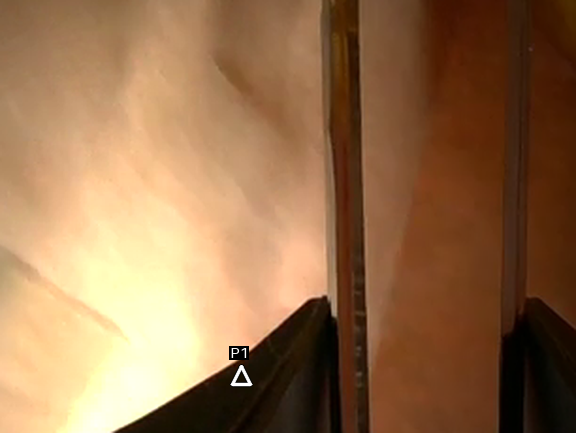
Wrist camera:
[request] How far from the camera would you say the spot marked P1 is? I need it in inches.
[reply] 3.9 inches
